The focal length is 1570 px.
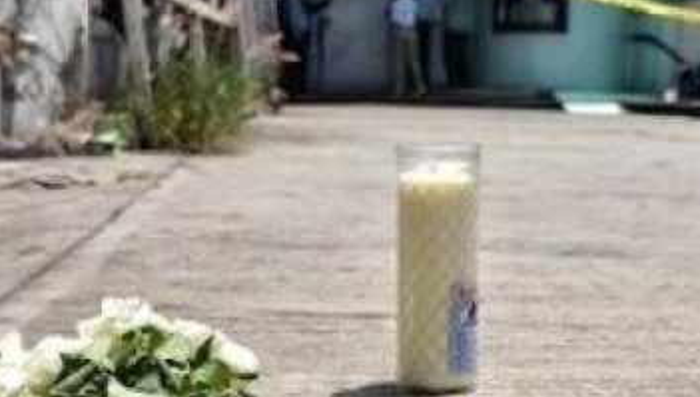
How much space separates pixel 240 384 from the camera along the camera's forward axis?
2.38 metres

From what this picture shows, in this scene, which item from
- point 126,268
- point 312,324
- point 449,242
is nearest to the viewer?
point 449,242

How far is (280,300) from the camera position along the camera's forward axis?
3668 mm

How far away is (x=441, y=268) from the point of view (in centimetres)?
262

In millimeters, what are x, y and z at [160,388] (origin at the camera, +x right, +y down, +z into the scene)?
(-267, 269, 2249)

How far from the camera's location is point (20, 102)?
298 inches

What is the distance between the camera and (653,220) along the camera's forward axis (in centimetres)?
558

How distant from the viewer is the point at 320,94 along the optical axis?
25.0m

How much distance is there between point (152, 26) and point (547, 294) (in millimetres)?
6592

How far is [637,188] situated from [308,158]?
2190 millimetres

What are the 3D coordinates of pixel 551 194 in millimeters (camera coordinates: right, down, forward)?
(854, -18, 6633)

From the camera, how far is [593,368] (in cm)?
296

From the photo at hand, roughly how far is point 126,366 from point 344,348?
868mm

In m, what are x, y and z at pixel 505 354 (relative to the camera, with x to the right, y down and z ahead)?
(0.31, 0.31, 3.08)

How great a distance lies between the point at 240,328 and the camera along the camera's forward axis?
3291 millimetres

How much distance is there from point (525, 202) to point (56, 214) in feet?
6.43

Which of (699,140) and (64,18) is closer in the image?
(64,18)

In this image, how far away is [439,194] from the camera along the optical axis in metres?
2.64

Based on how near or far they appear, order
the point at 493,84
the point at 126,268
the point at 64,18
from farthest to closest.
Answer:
the point at 493,84
the point at 64,18
the point at 126,268

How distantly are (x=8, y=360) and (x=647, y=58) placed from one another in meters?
24.6

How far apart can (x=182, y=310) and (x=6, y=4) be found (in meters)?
4.31

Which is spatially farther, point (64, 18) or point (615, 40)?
point (615, 40)

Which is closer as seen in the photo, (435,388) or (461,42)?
(435,388)
